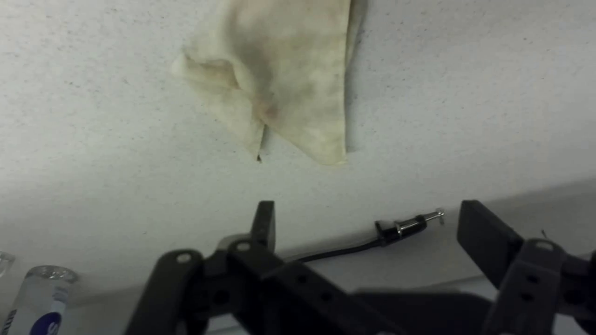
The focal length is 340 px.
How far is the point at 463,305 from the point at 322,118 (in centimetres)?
29.2

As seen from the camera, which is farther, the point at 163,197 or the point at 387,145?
the point at 163,197

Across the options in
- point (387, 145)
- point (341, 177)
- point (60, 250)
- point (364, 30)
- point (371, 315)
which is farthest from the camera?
point (60, 250)

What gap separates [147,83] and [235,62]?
104 mm

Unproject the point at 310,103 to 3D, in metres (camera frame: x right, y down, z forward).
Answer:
(0.012, -0.067, 0.356)

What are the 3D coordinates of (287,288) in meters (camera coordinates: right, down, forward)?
(-0.003, 0.031, 0.088)

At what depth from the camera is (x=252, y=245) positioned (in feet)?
0.38

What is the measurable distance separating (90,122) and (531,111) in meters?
0.50

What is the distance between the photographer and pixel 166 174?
44.0 cm

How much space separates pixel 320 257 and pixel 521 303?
549 mm

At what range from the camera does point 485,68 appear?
0.36 meters

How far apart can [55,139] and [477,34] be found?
0.45 meters

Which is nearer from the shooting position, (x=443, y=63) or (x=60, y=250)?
(x=443, y=63)

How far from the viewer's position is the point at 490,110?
1.322 feet

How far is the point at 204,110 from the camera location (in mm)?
367

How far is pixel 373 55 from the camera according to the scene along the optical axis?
33.4 centimetres

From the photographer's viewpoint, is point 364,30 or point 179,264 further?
point 364,30

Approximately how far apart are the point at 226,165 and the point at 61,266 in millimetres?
398

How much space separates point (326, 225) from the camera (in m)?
0.57

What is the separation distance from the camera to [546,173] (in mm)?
505

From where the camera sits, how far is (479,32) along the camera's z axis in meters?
0.33

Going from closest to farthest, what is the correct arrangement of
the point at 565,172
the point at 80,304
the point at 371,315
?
1. the point at 371,315
2. the point at 565,172
3. the point at 80,304

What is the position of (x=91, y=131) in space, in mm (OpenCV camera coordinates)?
(-228, -40, 376)
